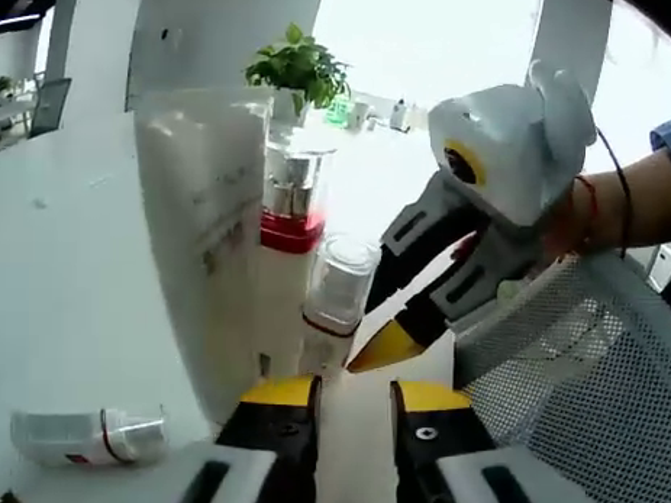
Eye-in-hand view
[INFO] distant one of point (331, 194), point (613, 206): point (331, 194)
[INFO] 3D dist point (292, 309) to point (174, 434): 5 in
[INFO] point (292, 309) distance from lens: 6 in
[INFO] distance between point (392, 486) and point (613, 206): 10 in
